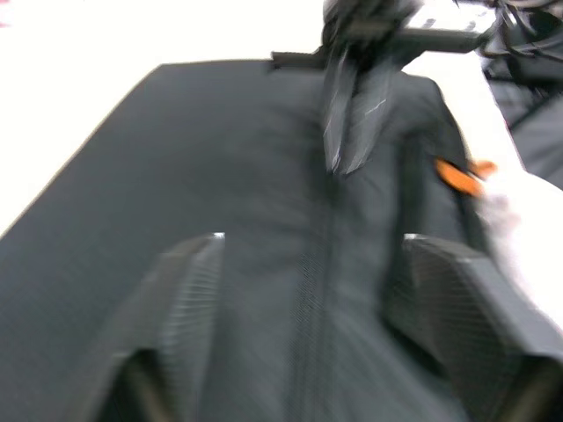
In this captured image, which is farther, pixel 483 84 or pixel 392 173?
pixel 483 84

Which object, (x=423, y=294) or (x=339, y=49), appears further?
(x=339, y=49)

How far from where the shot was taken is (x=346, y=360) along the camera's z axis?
0.554 feet

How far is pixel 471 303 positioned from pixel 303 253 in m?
0.145

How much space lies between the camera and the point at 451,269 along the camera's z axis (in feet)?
0.245

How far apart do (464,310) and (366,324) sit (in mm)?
117

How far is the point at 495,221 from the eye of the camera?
0.230m

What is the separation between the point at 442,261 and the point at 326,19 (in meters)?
0.157

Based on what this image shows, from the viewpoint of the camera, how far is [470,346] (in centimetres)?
6.8

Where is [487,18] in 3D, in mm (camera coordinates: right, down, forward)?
(117, -108, 192)

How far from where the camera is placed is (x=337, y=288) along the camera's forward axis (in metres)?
0.194

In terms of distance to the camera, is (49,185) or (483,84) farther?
(483,84)

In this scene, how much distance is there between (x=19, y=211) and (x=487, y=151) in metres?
0.369

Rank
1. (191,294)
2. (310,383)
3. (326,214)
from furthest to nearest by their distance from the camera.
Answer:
1. (326,214)
2. (310,383)
3. (191,294)

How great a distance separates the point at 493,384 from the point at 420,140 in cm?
24.7

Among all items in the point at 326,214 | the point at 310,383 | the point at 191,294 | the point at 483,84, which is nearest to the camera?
the point at 191,294

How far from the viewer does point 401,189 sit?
24.4 centimetres

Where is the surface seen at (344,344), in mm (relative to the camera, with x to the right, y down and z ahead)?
(32, 68, 174)

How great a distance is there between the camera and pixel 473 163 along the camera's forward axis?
266 millimetres

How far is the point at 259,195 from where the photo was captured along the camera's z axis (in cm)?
22.9

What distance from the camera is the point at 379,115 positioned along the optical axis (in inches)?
7.10

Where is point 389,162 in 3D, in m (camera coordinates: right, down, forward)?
(0.082, -0.036, 0.262)
